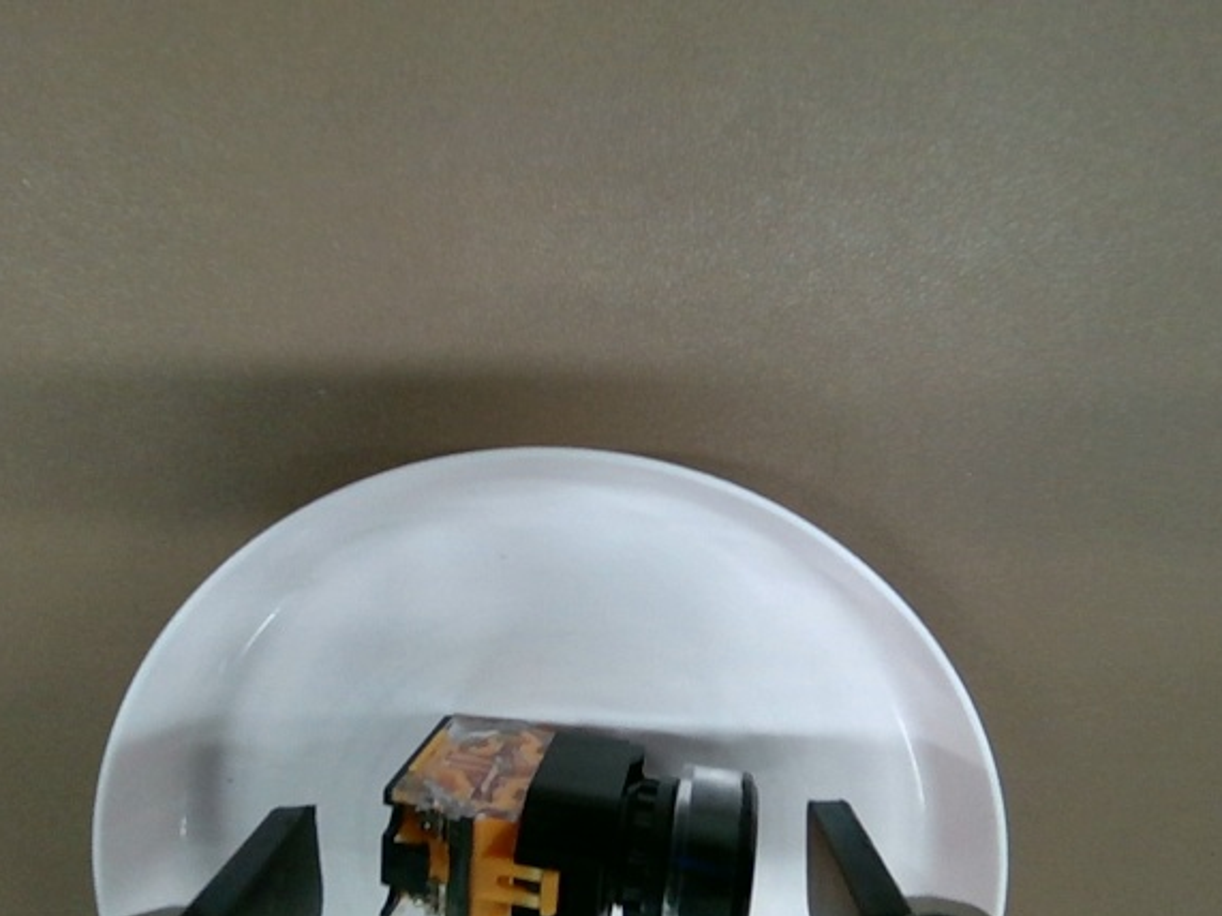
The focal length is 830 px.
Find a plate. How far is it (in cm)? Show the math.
Pixel: (634, 598)
Opposite edges: (107, 747), (978, 727)
Span in pixels = sqrt((978 - 107)^2 + (747 - 727)^2) = 871 px
Actual span: about 17.2 cm
Depth = focal length * actual span / span in pixels = 830 * 17.2 / 871 = 16.4 cm
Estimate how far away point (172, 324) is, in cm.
16.5
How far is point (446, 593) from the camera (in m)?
0.170
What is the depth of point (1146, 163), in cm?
15.7
